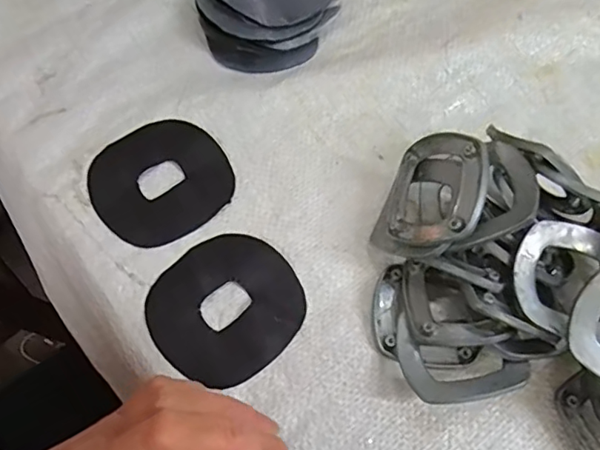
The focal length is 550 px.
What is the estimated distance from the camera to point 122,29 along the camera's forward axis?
1.255ft

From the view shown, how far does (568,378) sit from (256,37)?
0.903ft

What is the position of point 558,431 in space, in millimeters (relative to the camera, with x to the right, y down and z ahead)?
(132, 106, 280)

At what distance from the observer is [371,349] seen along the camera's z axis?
0.969 ft

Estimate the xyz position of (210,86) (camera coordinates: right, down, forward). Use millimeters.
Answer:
(-60, -92, 364)

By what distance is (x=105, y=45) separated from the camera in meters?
0.375

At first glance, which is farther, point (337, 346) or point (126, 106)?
point (126, 106)

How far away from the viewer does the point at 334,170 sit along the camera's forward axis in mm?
342

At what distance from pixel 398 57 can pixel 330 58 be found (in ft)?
0.151

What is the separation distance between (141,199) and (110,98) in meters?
0.077

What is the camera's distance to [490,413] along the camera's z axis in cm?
28.3

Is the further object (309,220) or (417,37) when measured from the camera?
(417,37)

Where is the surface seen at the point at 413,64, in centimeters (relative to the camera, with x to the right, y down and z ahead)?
(7.6, -10.7, 36.6)

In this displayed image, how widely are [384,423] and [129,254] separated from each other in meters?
0.167

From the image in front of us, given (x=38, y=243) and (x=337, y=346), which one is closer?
(x=337, y=346)

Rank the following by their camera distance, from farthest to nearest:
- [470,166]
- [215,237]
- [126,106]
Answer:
1. [126,106]
2. [215,237]
3. [470,166]

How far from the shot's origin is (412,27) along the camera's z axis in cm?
38.7

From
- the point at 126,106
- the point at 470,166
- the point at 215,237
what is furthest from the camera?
the point at 126,106

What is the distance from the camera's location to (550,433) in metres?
0.280

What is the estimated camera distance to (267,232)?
32.1 cm

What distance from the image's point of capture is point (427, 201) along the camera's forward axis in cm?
30.5

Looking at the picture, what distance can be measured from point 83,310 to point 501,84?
304mm

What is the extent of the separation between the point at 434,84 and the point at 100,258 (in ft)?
0.779
